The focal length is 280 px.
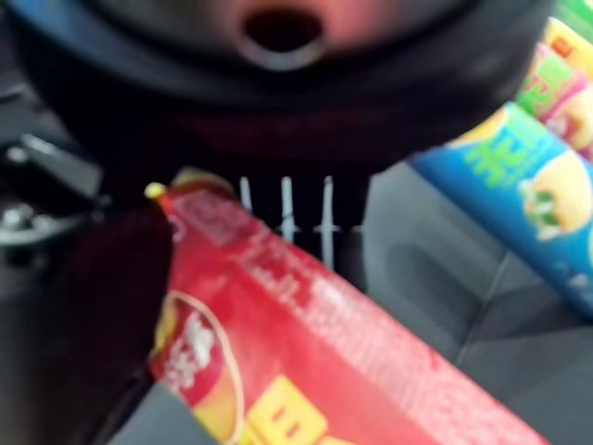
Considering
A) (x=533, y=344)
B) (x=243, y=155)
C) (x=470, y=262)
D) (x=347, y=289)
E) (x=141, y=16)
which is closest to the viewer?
(x=141, y=16)

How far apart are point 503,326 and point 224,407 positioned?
9.24 inches

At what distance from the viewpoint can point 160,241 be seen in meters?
0.069

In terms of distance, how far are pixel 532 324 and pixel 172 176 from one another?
0.852ft

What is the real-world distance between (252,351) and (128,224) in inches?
1.84

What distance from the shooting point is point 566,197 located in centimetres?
13.8

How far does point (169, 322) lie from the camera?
0.274ft

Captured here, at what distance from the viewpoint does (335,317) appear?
0.082 metres

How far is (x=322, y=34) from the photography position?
0.149ft

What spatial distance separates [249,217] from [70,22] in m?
0.063

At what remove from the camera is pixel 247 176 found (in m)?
0.087

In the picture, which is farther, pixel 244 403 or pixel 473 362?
pixel 473 362

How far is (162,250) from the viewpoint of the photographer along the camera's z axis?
0.070 meters

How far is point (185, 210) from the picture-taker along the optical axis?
0.091 m

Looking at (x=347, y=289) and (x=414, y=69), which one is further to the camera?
(x=347, y=289)

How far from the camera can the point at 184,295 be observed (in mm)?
84

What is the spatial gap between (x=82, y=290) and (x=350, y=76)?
2.53 inches

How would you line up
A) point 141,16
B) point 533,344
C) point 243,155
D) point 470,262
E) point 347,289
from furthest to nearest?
1. point 470,262
2. point 533,344
3. point 347,289
4. point 243,155
5. point 141,16

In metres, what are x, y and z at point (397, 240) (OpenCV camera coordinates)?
(0.097, 0.008, 0.265)

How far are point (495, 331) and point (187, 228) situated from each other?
9.76 inches

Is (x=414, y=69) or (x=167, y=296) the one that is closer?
(x=414, y=69)

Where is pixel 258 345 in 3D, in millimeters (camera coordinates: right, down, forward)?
(-11, 32, 79)

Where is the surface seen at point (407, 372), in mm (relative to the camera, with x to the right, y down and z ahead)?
(30, 38, 76)
